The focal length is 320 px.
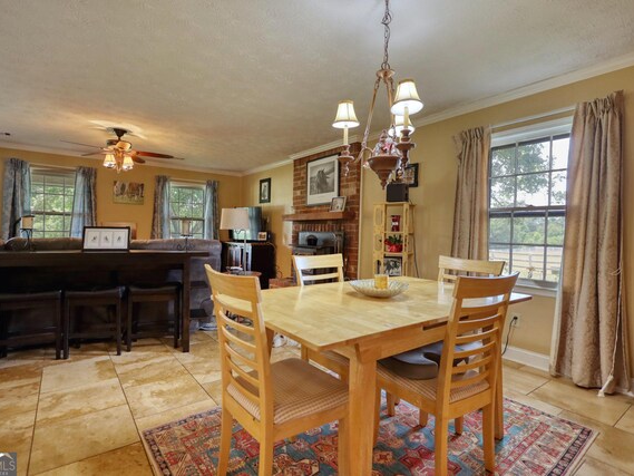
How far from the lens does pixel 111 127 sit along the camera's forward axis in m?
3.96

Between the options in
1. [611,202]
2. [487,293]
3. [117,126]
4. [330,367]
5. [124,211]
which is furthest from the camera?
[124,211]

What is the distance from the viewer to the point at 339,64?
7.96 ft

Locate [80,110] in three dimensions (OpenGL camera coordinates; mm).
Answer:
(-2557, 1372, -3387)

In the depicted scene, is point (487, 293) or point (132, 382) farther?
point (132, 382)

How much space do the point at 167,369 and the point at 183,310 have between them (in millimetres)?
551

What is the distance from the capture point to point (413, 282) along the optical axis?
2.33m

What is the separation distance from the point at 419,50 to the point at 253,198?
497cm

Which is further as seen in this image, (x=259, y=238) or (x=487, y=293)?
(x=259, y=238)

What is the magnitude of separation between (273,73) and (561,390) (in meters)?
3.17

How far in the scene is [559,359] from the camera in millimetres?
2592

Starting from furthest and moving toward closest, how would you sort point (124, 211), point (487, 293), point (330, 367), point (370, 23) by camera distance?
point (124, 211), point (370, 23), point (330, 367), point (487, 293)

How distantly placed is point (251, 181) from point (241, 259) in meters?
1.87

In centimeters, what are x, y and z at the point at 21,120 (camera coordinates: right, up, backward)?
(-355, 140, -373)

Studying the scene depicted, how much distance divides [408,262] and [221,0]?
9.51ft

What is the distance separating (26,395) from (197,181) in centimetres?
515

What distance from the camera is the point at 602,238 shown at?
239 cm

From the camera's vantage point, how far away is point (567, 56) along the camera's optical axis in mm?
2331

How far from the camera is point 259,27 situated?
6.50ft

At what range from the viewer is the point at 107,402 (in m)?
1.94

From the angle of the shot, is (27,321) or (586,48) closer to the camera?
(586,48)

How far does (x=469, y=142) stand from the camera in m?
3.12

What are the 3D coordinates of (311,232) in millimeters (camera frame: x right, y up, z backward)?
(-98, 86, -4970)
